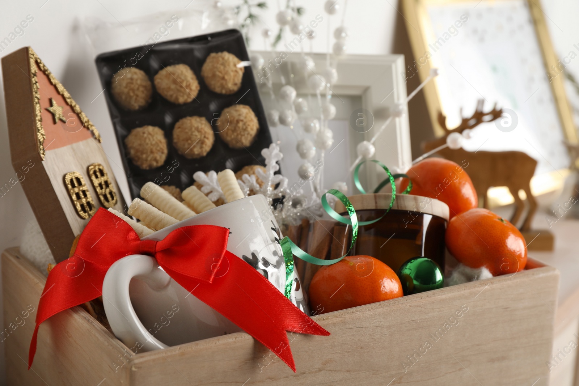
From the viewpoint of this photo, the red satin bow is 37 cm away.
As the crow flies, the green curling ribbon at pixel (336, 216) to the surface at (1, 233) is 27 cm.
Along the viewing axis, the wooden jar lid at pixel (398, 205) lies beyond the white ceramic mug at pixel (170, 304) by 9 cm.
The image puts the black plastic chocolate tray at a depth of 56 cm.
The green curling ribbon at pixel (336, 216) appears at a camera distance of 47 cm.
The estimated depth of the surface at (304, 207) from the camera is 53 cm.
